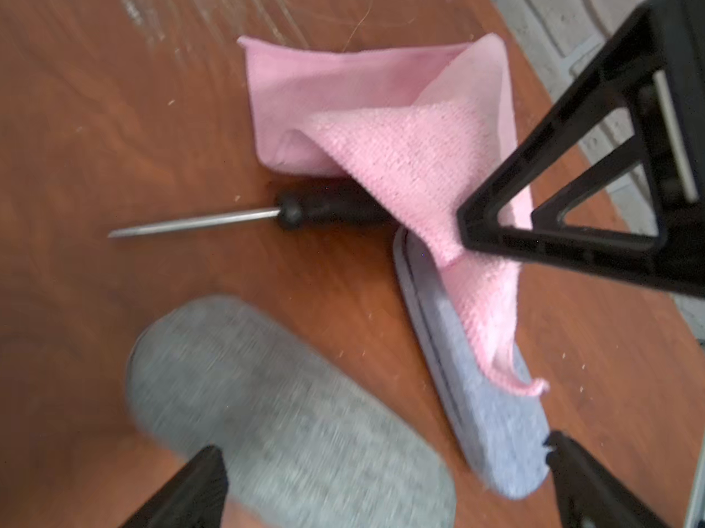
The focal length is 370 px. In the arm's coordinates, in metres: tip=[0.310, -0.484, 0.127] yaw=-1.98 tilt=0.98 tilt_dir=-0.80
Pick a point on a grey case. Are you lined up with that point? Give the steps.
Grey case: at (283, 418)
Where the gripper would land if lowered vertically: (306, 431)
Offset right in the image ≈ -0.010 m
Offset up in the image ≈ 0.005 m
Image right, in the arm's axes = (cos(yaw), sin(yaw)) = (cos(-1.98), sin(-1.98)) = (-0.398, -0.917)
Image up, in the arm's axes = (-sin(yaw), cos(yaw)) = (0.917, -0.398)
Move = offset right × image right + offset up × image up = -0.010 × (-0.398, -0.917) + 0.005 × (0.917, -0.398) = (0.009, 0.007) m
Goal = tip + move = (0.310, -0.484) + (0.009, 0.007) = (0.319, -0.477) m
Length of the move = √(0.009² + 0.007²) = 0.011 m
Lined up (within 0.02 m)? 0.011 < 0.02, so yes
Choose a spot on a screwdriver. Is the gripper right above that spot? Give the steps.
Screwdriver: at (213, 220)
Where the gripper would land if lowered vertically: (306, 431)
Offset right in the image ≈ -0.049 m
Offset up in the image ≈ 0.091 m
Image right, in the arm's axes = (cos(yaw), sin(yaw)) = (cos(-1.98), sin(-1.98)) = (-0.398, -0.917)
Image up, in the arm's axes = (-sin(yaw), cos(yaw)) = (0.917, -0.398)
Move = offset right × image right + offset up × image up = -0.049 × (-0.398, -0.917) + 0.091 × (0.917, -0.398) = (0.103, 0.009) m
Goal = tip + move = (0.310, -0.484) + (0.103, 0.009) = (0.413, -0.475) m
Length of the move = √(0.103² + 0.009²) = 0.103 m
Lined up (within 0.02 m)? 0.103 ≥ 0.02, so no
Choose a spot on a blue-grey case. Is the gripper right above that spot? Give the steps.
Blue-grey case: at (479, 408)
Where the gripper would land if lowered vertically: (306, 431)
Offset right in the image ≈ 0.102 m
Offset up in the image ≈ 0.008 m
Image right, in the arm's axes = (cos(yaw), sin(yaw)) = (cos(-1.98), sin(-1.98)) = (-0.398, -0.917)
Image up, in the arm's axes = (-sin(yaw), cos(yaw)) = (0.917, -0.398)
Move = offset right × image right + offset up × image up = 0.102 × (-0.398, -0.917) + 0.008 × (0.917, -0.398) = (-0.033, -0.097) m
Goal = tip + move = (0.310, -0.484) + (-0.033, -0.097) = (0.277, -0.581) m
Length of the move = √((-0.033)² + (-0.097)²) = 0.102 m
Lined up (within 0.02 m)? 0.102 ≥ 0.02, so no
